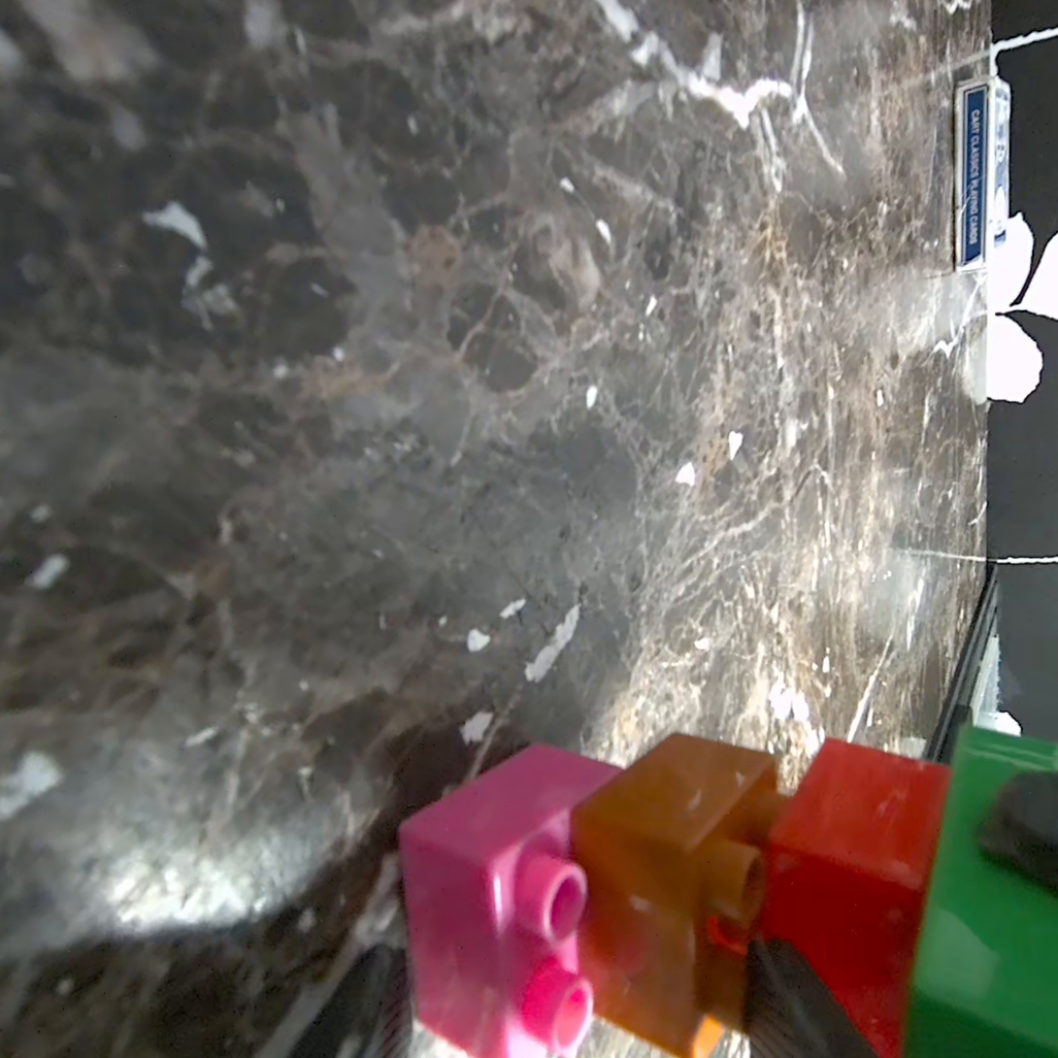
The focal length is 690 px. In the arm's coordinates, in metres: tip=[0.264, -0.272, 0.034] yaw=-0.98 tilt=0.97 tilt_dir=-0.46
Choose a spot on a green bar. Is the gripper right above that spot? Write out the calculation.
Green bar: at (1017, 964)
Going straight down, the gripper lands at: (564, 970)
Offset right in the picture ≈ 0.009 m
Offset up in the picture ≈ 0.014 m
Picture right, in the arm's axes = (cos(yaw), sin(yaw)) = (cos(-0.98), sin(-0.98)) = (0.557, -0.830)
Picture up, in the arm's axes = (-sin(yaw), cos(yaw)) = (0.830, 0.557)
Move = offset right × picture right + offset up × picture up = 0.009 × (0.557, -0.830) + 0.014 × (0.830, 0.557) = (0.017, 0.000) m
Goal = tip + move = (0.264, -0.272) + (0.017, 0.000) = (0.281, -0.272) m
Distance to move = √(0.017² + 0.000²) = 0.017 m
Lined up (within 0.02 m)? 0.017 < 0.02, so yes
